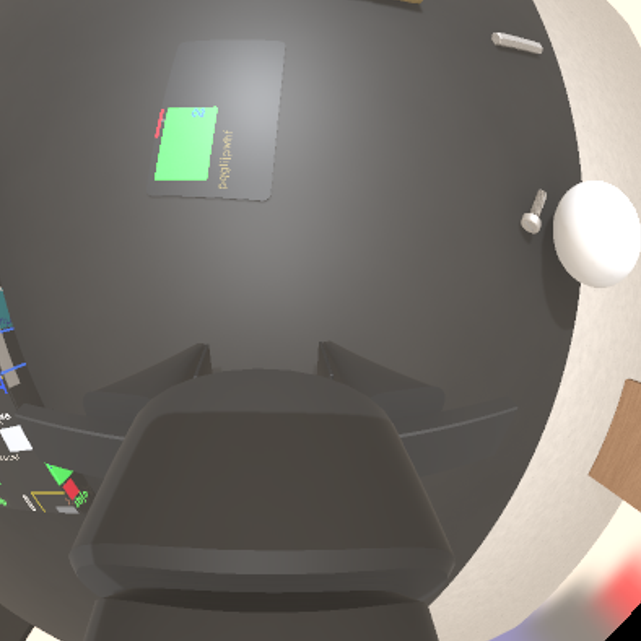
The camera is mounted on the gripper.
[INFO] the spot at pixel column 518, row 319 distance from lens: 14 centimeters
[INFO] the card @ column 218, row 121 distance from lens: 10 centimeters
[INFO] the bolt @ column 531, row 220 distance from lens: 12 centimeters
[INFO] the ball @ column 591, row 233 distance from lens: 10 centimeters
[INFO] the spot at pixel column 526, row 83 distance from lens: 12 centimeters
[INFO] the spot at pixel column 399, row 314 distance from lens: 13 centimeters
